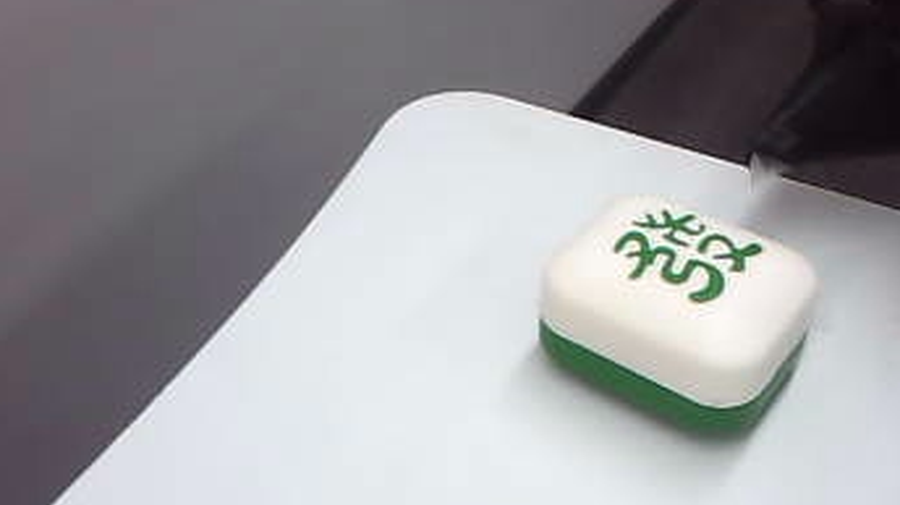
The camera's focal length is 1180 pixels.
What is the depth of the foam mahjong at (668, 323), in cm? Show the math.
Physical span: about 8.6 cm
Edge pixels: (635, 404), (713, 218)
Span in the image = sqrt((713 - 635)^2 + (404 - 218)^2) = 202 px
Distance = focal length * physical span / span in the image = 1180 * 8.6 / 202 = 50.2 cm
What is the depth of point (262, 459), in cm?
48.3
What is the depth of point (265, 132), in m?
1.13
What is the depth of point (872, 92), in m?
0.55
